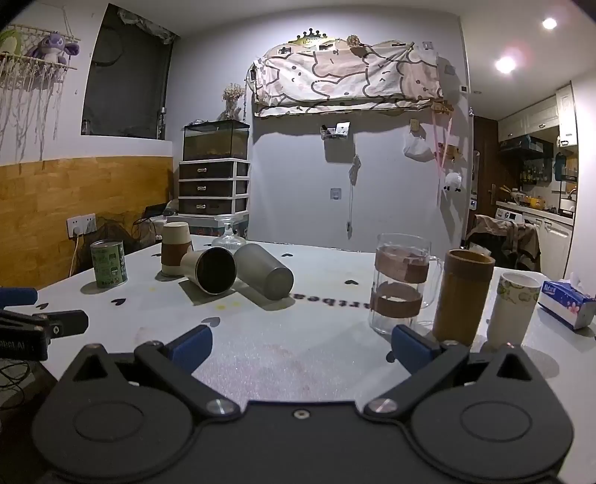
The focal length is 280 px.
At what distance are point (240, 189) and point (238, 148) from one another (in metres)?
0.210

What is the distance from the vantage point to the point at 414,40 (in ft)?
3.240

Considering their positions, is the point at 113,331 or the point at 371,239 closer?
the point at 113,331

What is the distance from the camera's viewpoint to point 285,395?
0.243m

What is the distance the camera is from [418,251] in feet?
1.077

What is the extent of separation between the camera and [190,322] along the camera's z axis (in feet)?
1.195

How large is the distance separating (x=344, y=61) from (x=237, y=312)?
51.06 inches

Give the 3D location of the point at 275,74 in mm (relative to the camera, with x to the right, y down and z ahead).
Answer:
(-149, -950, 1199)

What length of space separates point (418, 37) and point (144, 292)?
5.117 ft

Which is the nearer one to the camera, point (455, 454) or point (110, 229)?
point (455, 454)

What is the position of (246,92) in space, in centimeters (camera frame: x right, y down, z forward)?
(-31.1, -90.0, 128.2)

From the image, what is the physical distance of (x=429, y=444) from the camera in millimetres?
44

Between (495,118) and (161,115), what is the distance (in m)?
3.499

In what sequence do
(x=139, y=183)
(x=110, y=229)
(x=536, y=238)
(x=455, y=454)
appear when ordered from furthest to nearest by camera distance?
(x=139, y=183) > (x=536, y=238) > (x=110, y=229) > (x=455, y=454)

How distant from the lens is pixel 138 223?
1246mm

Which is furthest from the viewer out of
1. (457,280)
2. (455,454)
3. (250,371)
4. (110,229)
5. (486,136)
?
(486,136)

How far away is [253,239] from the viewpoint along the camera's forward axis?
1.489m

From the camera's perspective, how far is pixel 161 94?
1.374 meters

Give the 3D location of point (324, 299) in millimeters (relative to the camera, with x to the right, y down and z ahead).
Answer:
(35, 69, 461)

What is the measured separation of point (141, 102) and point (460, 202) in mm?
1829

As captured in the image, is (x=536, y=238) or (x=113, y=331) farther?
(x=536, y=238)

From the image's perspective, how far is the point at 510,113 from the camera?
2.094 meters

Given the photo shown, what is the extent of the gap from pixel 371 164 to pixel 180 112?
1.184m
